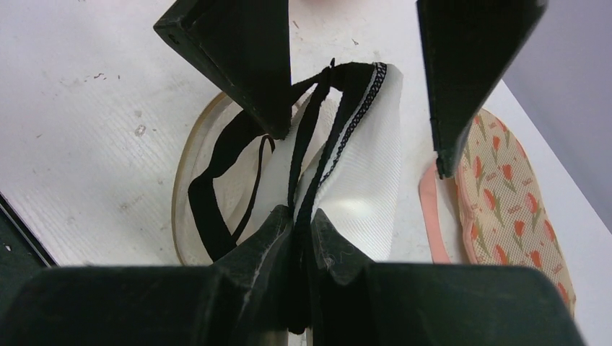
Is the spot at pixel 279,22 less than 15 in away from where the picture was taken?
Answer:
yes
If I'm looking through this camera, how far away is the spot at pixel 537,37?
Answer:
21.3 in
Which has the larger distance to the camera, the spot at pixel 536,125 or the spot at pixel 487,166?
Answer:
the spot at pixel 536,125
